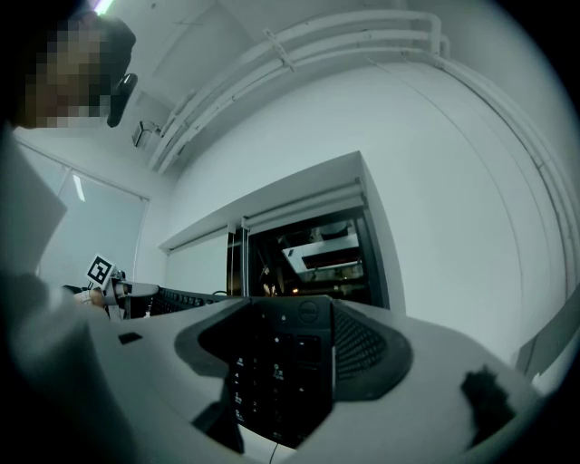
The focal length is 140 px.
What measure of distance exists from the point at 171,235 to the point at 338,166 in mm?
1517

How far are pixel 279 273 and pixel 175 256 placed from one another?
1.268 metres

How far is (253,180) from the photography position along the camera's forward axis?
67.3 centimetres

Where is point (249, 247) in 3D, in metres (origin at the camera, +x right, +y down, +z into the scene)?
(-0.270, 0.106, 0.847)

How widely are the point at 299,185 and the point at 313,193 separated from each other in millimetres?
99

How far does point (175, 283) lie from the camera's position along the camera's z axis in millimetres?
1119

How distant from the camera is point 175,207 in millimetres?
1252

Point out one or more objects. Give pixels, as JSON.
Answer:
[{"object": "number-pad block", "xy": [271, 381]}]

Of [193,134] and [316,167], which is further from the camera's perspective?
[193,134]

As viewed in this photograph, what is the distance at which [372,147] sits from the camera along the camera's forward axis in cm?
42.9

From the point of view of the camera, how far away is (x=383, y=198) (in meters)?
0.370

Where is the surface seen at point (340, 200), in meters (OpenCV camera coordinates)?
(0.240, -0.152, 0.647)

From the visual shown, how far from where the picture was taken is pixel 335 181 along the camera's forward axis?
0.617 metres

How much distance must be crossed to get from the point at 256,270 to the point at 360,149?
2.756ft

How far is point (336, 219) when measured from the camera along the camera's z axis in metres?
0.712

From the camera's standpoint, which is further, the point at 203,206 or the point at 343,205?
the point at 203,206

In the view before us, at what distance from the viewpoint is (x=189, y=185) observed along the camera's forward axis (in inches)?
46.71

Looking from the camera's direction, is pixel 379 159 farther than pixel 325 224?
No
